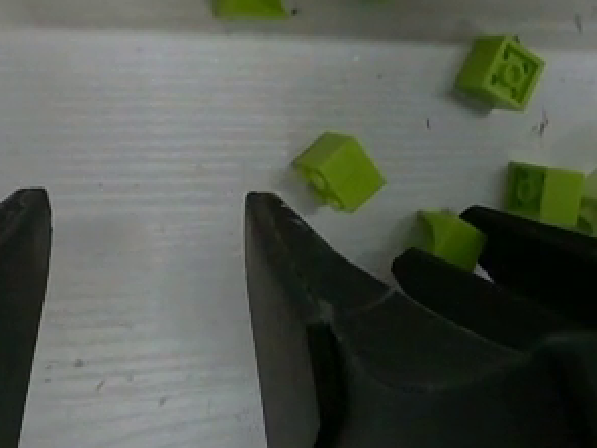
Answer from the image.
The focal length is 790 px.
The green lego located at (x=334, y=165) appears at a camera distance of 20.2cm.
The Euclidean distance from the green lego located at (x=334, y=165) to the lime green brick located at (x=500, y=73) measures 5.7cm.
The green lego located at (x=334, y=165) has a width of 2.0cm.
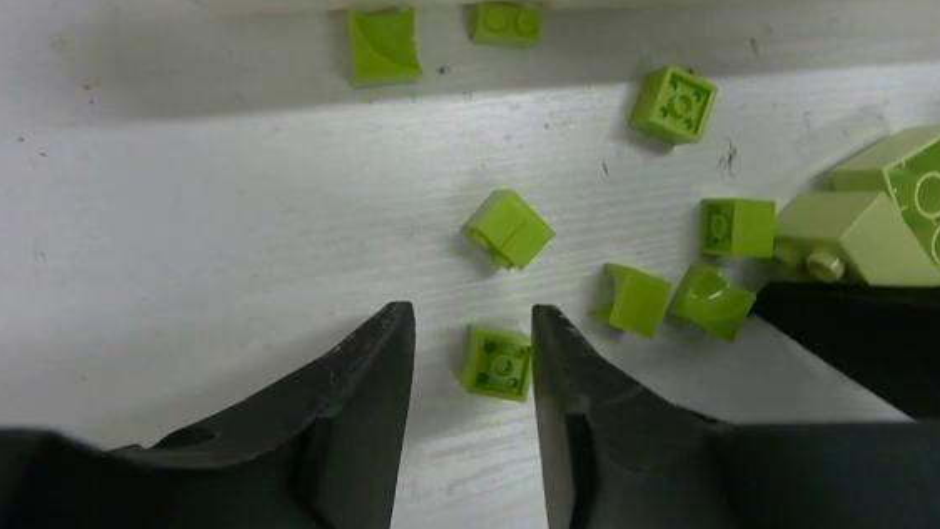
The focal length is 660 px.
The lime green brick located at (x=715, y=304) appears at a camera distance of 18.2cm.
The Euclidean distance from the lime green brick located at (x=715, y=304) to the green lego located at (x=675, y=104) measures 5.6cm.
